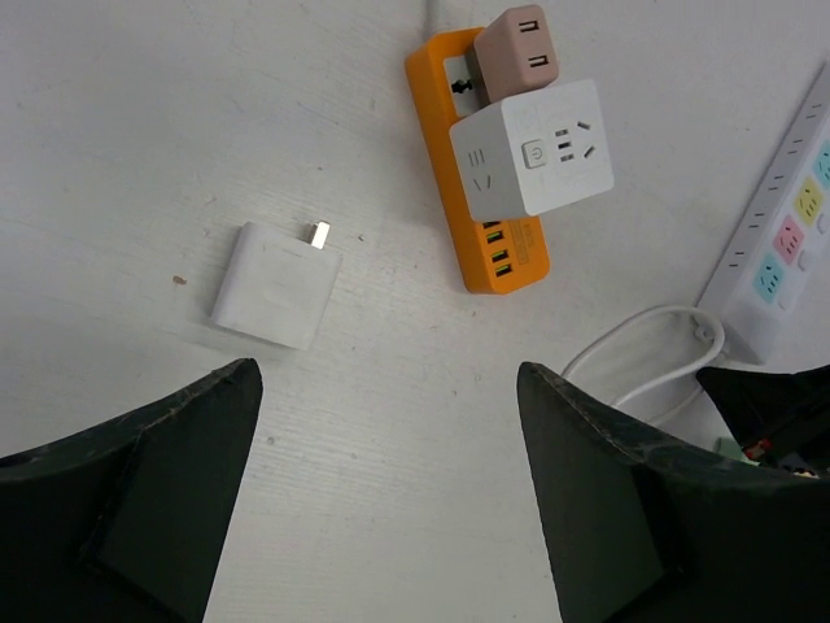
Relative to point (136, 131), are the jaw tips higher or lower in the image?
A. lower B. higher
A

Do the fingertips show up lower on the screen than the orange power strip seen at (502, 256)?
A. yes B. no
A

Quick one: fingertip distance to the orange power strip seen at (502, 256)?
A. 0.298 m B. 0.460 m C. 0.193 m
C

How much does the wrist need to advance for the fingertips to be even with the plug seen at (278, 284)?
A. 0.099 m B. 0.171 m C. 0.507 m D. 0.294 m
A

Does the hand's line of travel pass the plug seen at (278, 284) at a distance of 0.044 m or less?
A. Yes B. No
B

